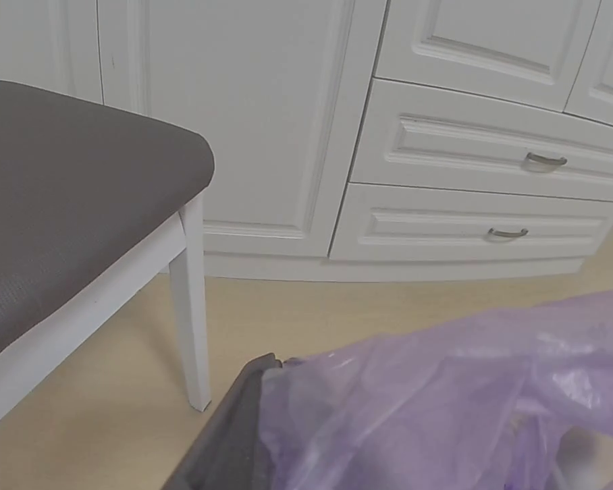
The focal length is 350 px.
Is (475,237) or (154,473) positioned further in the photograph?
(475,237)

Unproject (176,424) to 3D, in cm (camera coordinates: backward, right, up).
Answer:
(-48.9, -19.0, -27.8)

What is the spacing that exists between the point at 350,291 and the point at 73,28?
2.297ft

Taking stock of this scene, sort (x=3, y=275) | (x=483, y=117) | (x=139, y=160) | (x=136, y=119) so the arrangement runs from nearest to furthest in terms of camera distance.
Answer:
(x=3, y=275)
(x=139, y=160)
(x=136, y=119)
(x=483, y=117)

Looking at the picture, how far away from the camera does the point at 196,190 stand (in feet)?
0.760

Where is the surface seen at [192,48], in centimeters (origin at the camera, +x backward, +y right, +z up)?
(-41.0, -15.4, 26.4)

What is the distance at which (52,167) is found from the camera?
186mm

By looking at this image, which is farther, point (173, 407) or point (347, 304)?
point (347, 304)

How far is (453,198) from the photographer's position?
644 mm

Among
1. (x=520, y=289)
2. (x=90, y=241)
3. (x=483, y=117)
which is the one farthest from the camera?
(x=520, y=289)

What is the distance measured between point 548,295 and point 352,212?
643mm

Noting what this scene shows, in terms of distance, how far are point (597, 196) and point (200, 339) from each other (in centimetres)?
90.6

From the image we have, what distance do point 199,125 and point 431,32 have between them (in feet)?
1.225

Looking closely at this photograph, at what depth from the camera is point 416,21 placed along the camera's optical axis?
0.421 m

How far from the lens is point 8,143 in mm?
197

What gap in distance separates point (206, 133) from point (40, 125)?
0.966ft

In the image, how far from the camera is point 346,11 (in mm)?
403

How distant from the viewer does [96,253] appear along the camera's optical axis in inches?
6.29

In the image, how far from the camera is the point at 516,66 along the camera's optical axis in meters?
0.481

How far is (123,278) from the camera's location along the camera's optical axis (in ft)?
0.734

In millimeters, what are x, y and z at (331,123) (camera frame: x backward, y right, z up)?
(-514, 40, 184)

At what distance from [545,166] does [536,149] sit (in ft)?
0.185

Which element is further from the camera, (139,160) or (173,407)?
(173,407)
